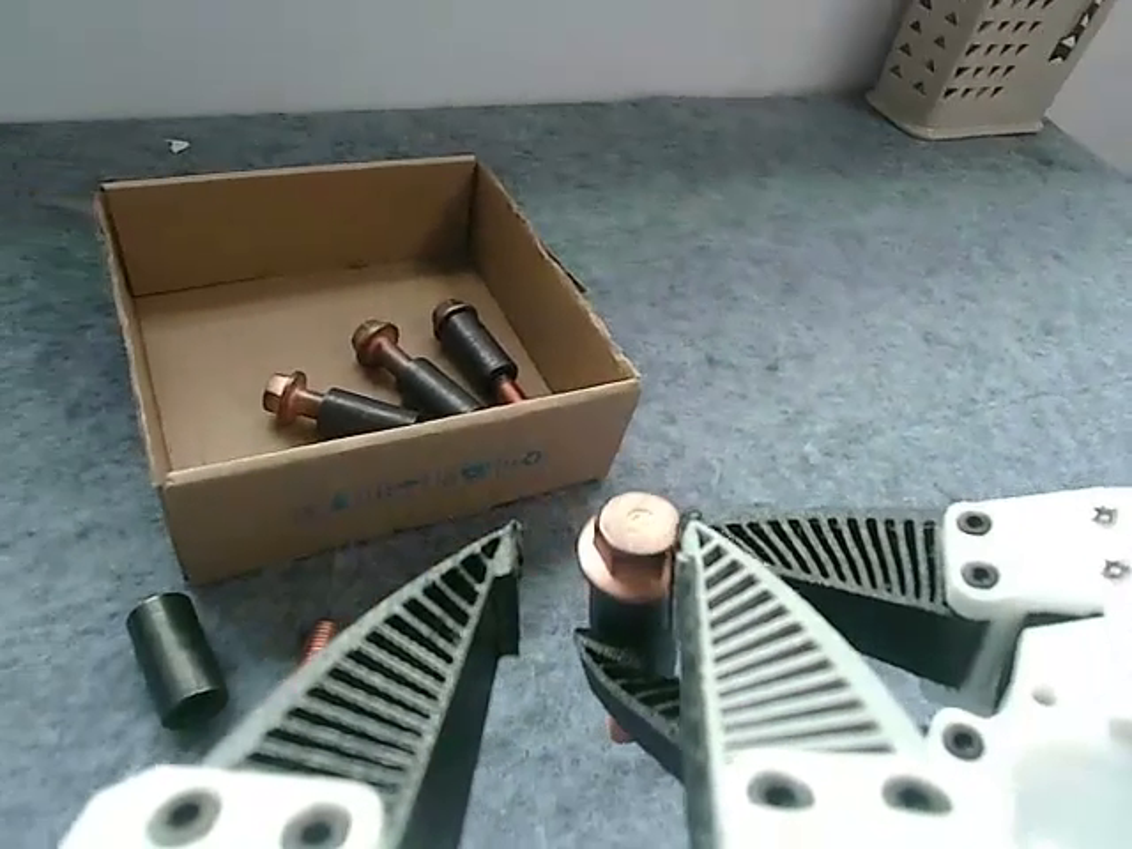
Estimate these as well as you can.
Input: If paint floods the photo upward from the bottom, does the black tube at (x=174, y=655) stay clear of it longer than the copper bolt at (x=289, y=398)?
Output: no
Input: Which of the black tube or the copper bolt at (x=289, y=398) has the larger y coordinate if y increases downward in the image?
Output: the black tube
